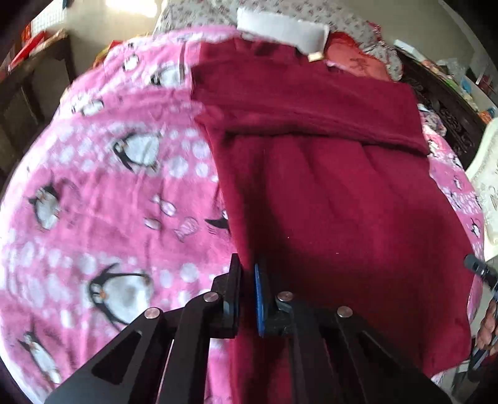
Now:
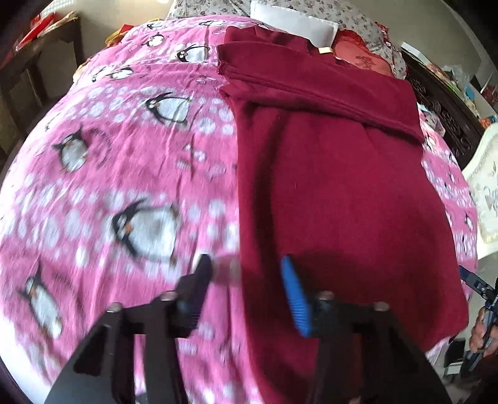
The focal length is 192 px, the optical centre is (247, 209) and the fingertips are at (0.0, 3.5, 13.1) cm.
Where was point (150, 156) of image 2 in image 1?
[118, 212]
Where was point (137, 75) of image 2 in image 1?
[107, 109]
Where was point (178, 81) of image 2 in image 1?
[148, 113]
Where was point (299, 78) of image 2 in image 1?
[284, 95]
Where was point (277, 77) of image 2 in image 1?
[258, 98]
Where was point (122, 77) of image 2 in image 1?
[92, 113]
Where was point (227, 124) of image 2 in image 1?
[201, 163]
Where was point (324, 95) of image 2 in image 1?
[314, 113]
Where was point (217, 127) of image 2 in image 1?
[190, 168]
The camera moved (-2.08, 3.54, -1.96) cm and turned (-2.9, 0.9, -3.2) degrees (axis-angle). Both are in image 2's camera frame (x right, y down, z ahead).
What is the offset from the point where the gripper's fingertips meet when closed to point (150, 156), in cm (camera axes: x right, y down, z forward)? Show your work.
Match in image 1: (118, 212)
Lens distortion: too large to triangulate
Estimated depth ≈ 14.4 cm
Right of the camera ≈ -8.3 cm
Down from the camera ≈ -4.5 cm
From the fingertips = (right, down, depth) - fingertips = (-8.3, -4.5, 14.4) - (0.0, 3.5, 13.1) = (-8.3, -8.0, 1.3) cm
Between the fingers? no
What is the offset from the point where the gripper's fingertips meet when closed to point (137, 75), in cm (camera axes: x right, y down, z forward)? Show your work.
Match in image 1: (107, 109)
Lens distortion: too large to triangulate
Estimated depth ≈ 16.8 cm
Right of the camera ≈ -14.0 cm
Down from the camera ≈ -17.1 cm
From the fingertips = (right, down, depth) - fingertips = (-14.0, -17.1, 16.8) - (0.0, 3.5, 13.1) = (-14.0, -20.6, 3.7) cm
Between the fingers? no
